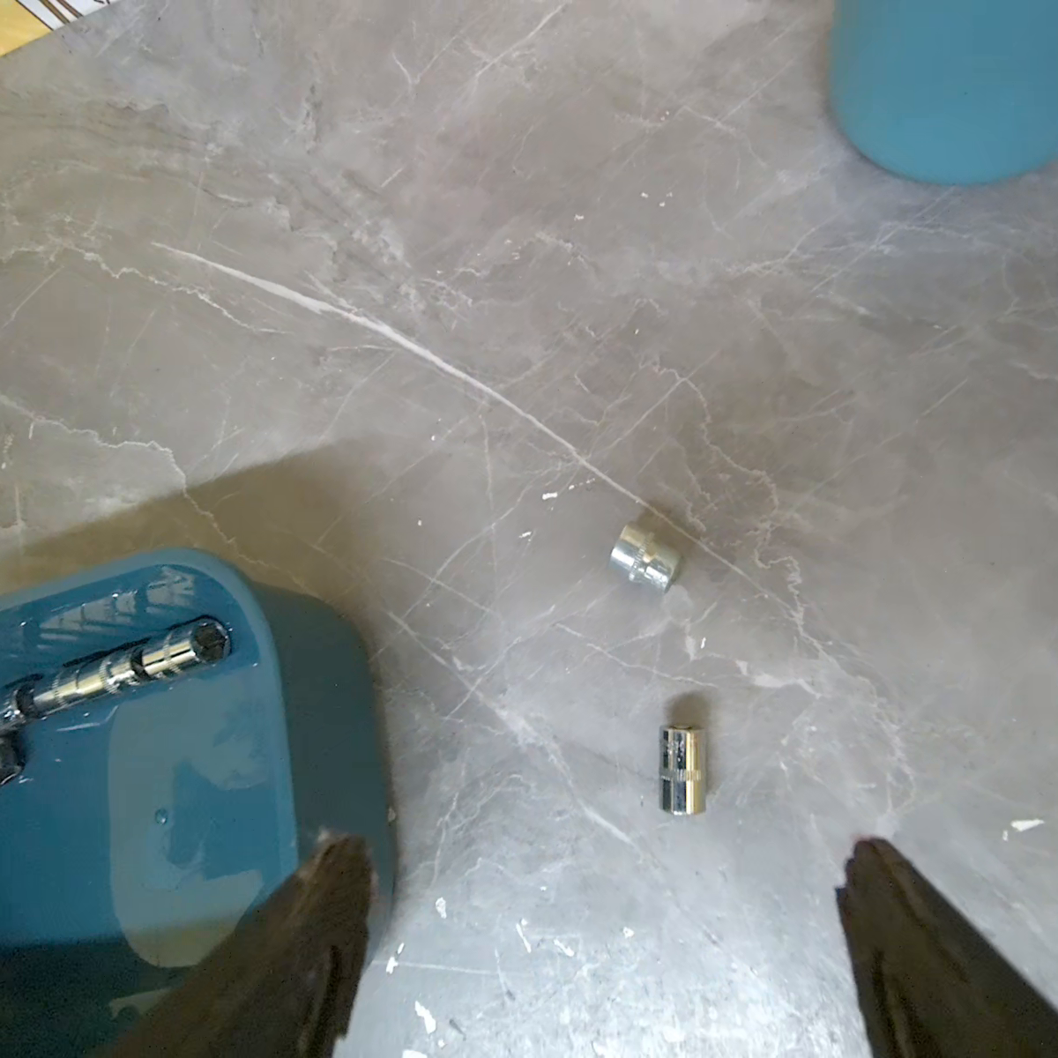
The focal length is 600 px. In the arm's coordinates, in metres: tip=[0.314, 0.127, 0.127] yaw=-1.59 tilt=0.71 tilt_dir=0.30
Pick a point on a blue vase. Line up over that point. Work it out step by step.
Blue vase: at (967, 85)
Spot straight below the gripper: (674, 765)
Error right in the picture ≈ 0.098 m
Error up in the picture ≈ 0.193 m
Picture right, in the arm's axes = (cos(yaw), sin(yaw)) = (cos(-1.59), sin(-1.59)) = (-0.019, -1.000)
Picture up, in the arm's axes = (-sin(yaw), cos(yaw)) = (1.000, -0.019)
Move = error right · picture right + error up · picture up = 0.098 · (-0.019, -1.000) + 0.193 · (1.000, -0.019) = (0.191, -0.102) m
Target = tip + move = (0.314, 0.127) + (0.191, -0.102) = (0.505, 0.025) m
Length of the move = √(0.191² + (-0.102)²) = 0.217 m
Lined up before moving (within 0.02 m)? 0.217 ≥ 0.02, so no
